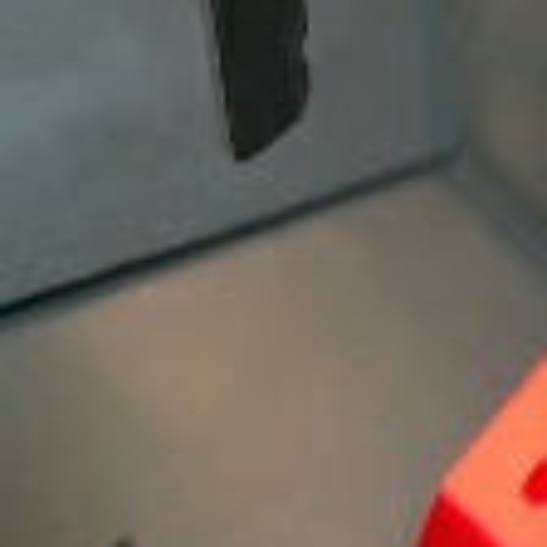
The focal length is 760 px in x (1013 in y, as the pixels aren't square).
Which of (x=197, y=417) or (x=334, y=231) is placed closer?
(x=197, y=417)

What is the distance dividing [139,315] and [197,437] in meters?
0.07

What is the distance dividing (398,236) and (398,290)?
0.05 meters

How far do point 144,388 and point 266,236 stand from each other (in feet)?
0.44

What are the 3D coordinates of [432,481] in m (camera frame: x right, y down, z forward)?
(0.083, 0.082, 0.390)

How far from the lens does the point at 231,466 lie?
36.9cm

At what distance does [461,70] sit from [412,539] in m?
0.35

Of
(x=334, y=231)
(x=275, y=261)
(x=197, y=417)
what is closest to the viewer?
(x=197, y=417)

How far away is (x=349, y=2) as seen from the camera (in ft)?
1.85

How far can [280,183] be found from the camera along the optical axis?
0.51 m

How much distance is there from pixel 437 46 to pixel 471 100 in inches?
1.64

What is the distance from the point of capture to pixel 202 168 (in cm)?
47.3

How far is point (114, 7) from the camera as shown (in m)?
0.46

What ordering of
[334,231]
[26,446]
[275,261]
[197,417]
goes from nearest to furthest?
[26,446] < [197,417] < [275,261] < [334,231]

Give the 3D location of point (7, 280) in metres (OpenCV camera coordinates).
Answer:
(-0.129, 0.004, 0.397)

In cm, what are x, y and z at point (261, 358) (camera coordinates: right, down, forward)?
(-0.6, 3.6, 42.0)

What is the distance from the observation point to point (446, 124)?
0.61 m

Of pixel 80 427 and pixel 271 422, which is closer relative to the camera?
pixel 80 427

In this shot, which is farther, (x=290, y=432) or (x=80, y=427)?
(x=290, y=432)

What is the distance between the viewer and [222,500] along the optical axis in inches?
13.92

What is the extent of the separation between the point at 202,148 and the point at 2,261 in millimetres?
130

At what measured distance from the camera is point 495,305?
50.2cm

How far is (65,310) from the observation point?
0.41 metres
